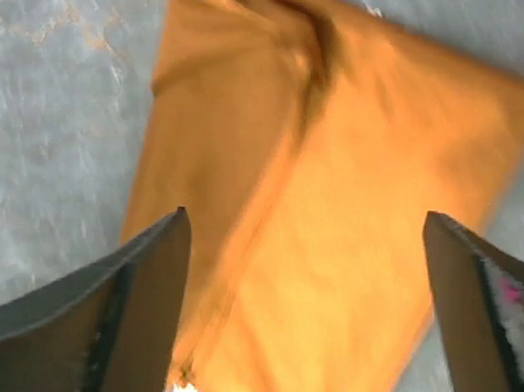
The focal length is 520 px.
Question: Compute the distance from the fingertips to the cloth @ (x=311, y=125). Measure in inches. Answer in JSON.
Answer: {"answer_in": 3.2}

